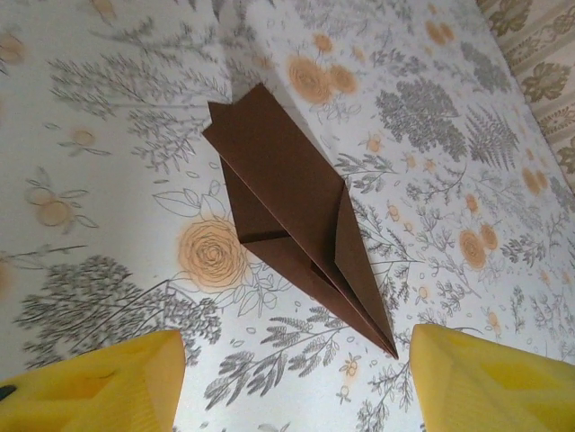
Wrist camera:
- the paper @ (287, 207) distance along gripper axis: 4 in
